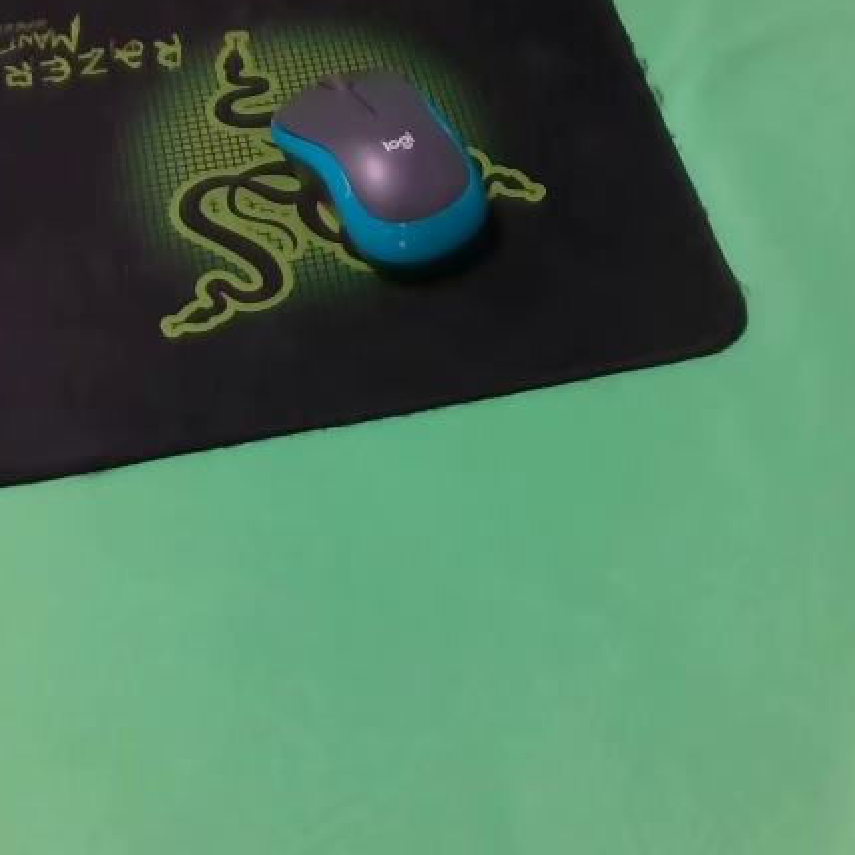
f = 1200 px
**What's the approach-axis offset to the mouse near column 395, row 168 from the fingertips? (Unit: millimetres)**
310

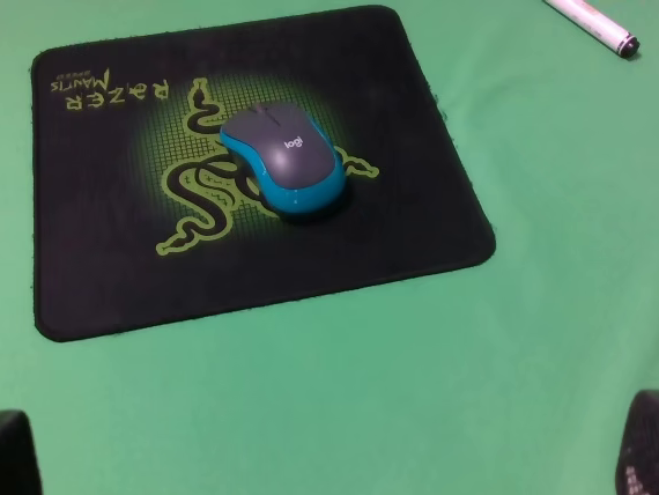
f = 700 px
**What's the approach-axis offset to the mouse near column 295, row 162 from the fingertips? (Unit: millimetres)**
309

